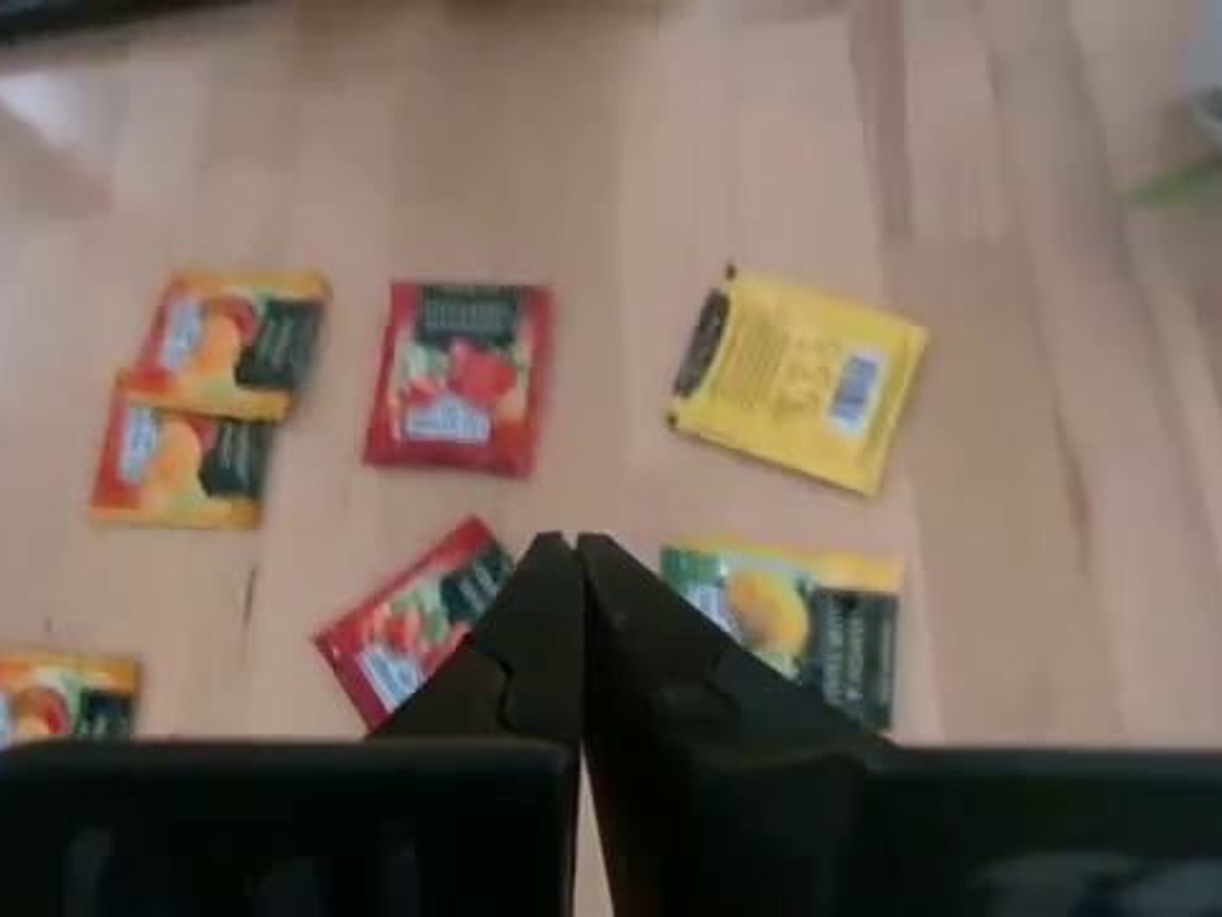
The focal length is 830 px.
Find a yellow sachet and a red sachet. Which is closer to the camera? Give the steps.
Yellow sachet: at (805, 357), depth ≈ 28.9 cm
Red sachet: at (464, 340), depth ≈ 32.0 cm
Compare the depths: 28.9 < 32.0
Answer: yellow sachet
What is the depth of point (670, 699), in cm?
6.8
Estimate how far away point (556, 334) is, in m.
0.317
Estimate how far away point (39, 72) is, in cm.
42.1
